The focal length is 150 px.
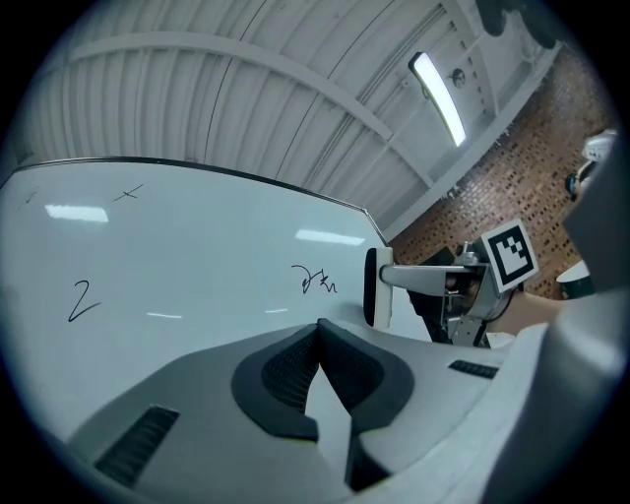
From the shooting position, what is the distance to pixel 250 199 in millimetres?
238

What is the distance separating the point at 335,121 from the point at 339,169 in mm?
505

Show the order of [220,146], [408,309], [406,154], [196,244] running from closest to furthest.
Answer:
[196,244], [408,309], [220,146], [406,154]

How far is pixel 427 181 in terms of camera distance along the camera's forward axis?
1665mm

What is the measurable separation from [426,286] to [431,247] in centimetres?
217.6

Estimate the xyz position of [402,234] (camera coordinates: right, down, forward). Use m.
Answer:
(1.353, -0.240, 2.127)

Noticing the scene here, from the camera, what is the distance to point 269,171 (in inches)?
51.26

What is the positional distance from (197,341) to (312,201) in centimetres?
32.0

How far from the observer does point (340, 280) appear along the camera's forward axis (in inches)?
9.10

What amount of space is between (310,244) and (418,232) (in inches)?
89.17

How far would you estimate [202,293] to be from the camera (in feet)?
0.408

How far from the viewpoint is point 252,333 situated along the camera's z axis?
0.424ft

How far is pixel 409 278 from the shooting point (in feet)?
0.496

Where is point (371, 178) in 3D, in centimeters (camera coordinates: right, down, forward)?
(69.9, -89.2, 168.6)

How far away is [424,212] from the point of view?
1852mm

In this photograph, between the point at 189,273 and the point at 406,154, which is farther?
the point at 406,154

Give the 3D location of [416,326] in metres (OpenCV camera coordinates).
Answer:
(0.216, 0.163, 0.260)

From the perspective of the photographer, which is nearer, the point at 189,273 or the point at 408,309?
the point at 189,273

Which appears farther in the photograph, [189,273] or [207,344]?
[189,273]

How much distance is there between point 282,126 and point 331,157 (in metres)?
0.556

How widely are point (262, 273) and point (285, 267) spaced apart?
3.4cm

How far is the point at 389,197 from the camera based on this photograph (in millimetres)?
2045

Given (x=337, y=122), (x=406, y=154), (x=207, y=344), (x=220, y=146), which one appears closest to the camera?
(x=207, y=344)
